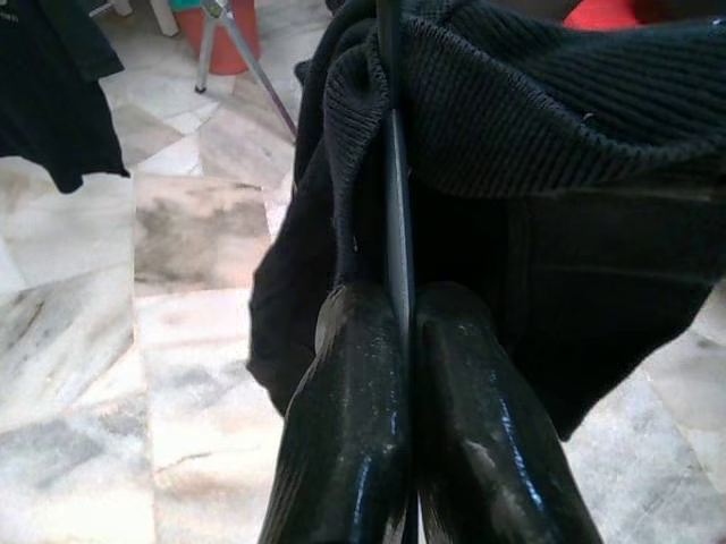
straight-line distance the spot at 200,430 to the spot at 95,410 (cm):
19
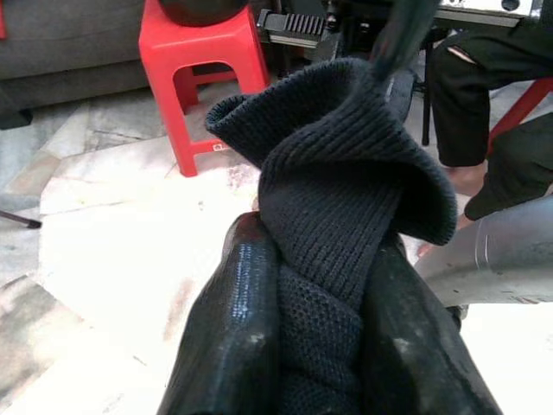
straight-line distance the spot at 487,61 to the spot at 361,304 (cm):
79
